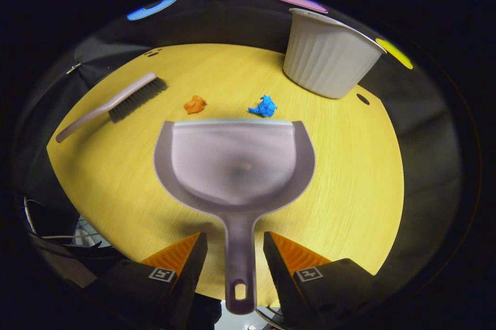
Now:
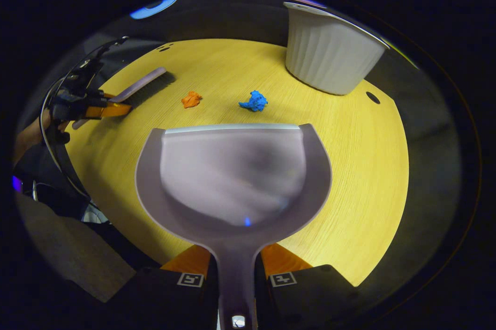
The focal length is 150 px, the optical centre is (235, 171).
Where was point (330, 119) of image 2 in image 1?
[332, 122]
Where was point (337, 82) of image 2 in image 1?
[336, 86]
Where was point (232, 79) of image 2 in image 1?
[233, 84]
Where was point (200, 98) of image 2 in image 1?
[205, 103]
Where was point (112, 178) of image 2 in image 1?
[108, 197]
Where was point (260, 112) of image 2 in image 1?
[270, 117]
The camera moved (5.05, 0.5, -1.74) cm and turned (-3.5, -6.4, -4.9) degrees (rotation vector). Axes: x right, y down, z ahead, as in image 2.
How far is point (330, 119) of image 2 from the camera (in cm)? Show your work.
Same point in image 1: (332, 122)
Lens distortion: too large to triangulate
Estimated depth ≈ 23.0 cm
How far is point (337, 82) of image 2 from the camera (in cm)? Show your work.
Same point in image 1: (336, 86)
Lens distortion: too large to triangulate
Estimated depth ≈ 19.8 cm
